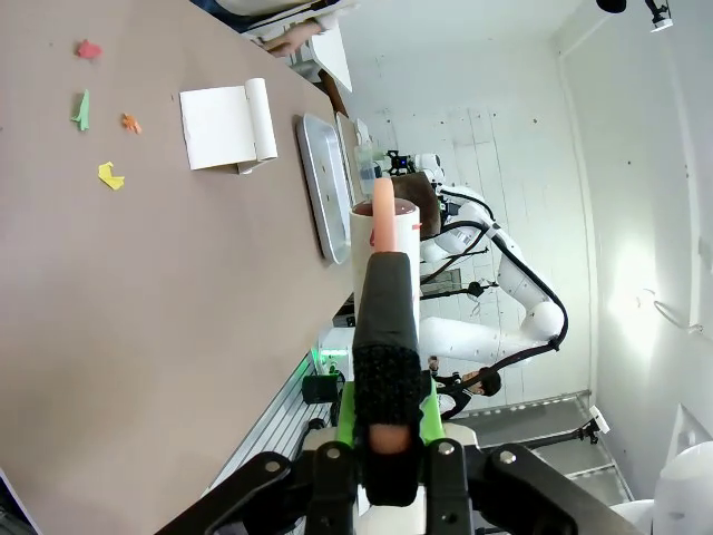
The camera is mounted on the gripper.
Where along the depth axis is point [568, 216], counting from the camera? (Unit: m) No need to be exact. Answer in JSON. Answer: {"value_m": 3.59}
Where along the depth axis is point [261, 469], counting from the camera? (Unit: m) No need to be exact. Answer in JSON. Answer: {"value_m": 0.09}
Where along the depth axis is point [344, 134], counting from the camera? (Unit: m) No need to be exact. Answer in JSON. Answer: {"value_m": 2.22}
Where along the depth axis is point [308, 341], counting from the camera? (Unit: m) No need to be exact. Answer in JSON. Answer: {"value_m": 0.75}
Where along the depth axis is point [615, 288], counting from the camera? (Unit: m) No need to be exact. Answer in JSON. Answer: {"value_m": 3.07}
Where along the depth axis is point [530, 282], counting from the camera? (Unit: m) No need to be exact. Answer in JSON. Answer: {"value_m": 1.12}
